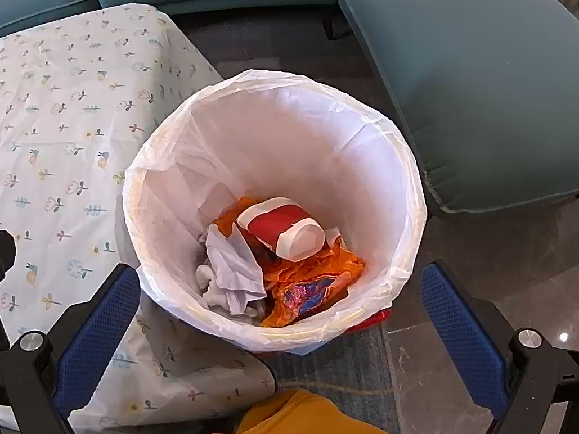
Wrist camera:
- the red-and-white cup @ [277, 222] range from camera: 15 in.
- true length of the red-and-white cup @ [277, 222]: 4 in.
